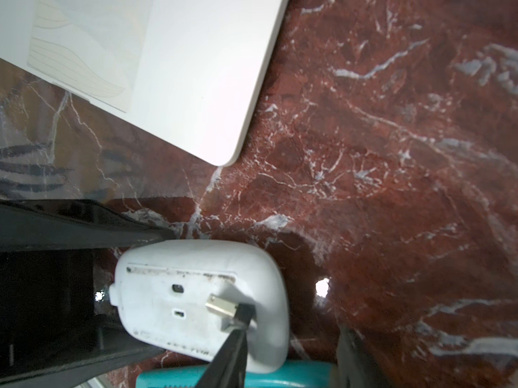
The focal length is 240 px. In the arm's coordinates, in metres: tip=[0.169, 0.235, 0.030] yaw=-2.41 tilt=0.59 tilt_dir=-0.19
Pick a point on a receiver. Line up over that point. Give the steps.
Receiver: at (228, 310)
Spot straight below the gripper: (311, 316)
Error right in the image ≈ -0.026 m
Error up in the image ≈ 0.010 m
Image right, in the arm's axes = (cos(yaw), sin(yaw)) = (cos(-2.41), sin(-2.41)) = (-0.744, -0.668)
Image up, in the arm's axes = (-sin(yaw), cos(yaw)) = (0.668, -0.744)
Move = error right × image right + error up × image up = -0.026 × (-0.744, -0.668) + 0.010 × (0.668, -0.744) = (0.026, 0.010) m
New position = tip + move = (0.169, 0.235) + (0.026, 0.010) = (0.195, 0.245) m
Length of the move = √(0.026² + 0.010²) = 0.028 m
Lined up before moving (within 0.02 m)? 0.028 ≥ 0.02, so no
